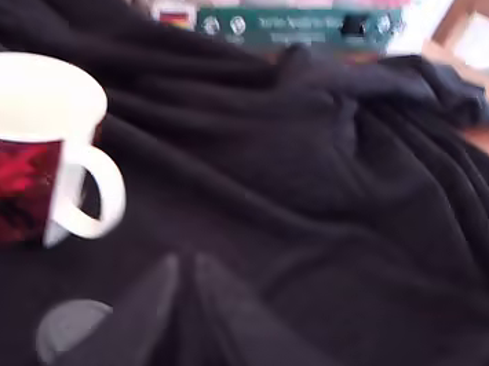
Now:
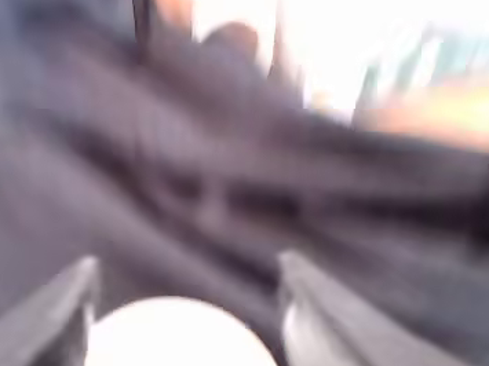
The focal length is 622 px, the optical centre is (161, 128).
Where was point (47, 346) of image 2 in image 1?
on the gripper
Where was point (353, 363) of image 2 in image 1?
on the gripper
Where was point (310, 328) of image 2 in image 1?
on the gripper
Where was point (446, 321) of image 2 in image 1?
[228, 137]
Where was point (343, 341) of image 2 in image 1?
on the gripper
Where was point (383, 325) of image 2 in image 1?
on the gripper
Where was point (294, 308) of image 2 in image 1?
on the gripper
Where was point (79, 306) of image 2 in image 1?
on the gripper
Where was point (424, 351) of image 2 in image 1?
on the gripper
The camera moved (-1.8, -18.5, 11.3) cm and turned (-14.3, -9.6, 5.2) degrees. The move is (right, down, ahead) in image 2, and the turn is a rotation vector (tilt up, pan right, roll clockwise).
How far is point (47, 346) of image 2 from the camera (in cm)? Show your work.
Same point in image 1: it moves with the camera, so can't triangulate
Estimated depth ≈ 9.8 cm
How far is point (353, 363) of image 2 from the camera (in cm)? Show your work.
Same point in image 1: it moves with the camera, so can't triangulate
Estimated depth ≈ 9.1 cm
